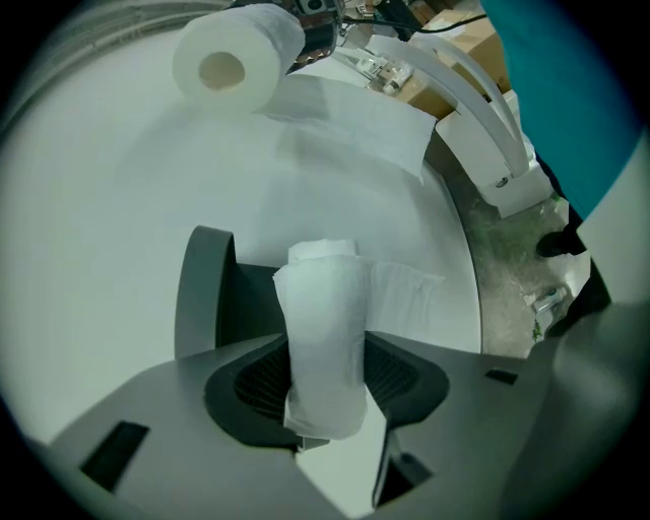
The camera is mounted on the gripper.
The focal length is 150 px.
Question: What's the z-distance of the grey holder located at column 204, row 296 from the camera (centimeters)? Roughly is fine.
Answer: 6 centimeters

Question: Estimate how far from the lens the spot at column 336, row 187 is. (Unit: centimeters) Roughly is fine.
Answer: 26 centimeters

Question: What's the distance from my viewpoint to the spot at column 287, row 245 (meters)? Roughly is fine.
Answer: 0.19 meters

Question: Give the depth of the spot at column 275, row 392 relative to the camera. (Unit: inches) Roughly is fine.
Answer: 3 inches

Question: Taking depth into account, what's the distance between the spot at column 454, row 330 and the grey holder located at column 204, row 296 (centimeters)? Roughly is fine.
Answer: 55 centimeters

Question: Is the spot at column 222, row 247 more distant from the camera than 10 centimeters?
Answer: nope

